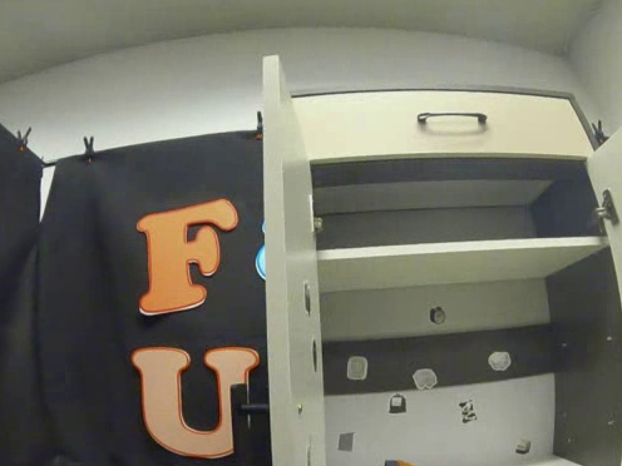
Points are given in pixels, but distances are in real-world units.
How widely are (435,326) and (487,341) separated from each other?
11.1cm

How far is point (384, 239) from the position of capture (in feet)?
2.620

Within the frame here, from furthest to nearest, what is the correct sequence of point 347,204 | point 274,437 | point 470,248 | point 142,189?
point 142,189 > point 347,204 > point 470,248 > point 274,437

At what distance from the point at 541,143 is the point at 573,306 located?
335 mm

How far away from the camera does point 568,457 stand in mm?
532

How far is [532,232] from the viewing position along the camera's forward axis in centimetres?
77.2

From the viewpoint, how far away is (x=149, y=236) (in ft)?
3.392

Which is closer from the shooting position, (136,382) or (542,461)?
(542,461)

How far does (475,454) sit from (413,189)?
585 mm

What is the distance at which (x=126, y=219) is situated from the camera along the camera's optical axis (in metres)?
1.063

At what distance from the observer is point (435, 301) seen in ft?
2.442

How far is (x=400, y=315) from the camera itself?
0.741m

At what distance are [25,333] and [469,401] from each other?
109.1cm

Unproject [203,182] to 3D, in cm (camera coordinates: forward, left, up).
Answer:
(109.6, 29.9, 16.8)

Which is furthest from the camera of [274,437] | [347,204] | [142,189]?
[142,189]

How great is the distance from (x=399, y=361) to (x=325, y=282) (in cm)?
22.5

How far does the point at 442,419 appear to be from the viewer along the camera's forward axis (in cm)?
64.5

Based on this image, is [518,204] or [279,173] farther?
[518,204]

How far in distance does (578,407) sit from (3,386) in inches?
49.31

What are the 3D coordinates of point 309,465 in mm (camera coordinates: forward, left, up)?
(293, -1, -228)

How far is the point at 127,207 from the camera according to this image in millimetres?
1080

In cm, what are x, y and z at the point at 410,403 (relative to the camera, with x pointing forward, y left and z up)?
(66.6, -19.2, -35.5)
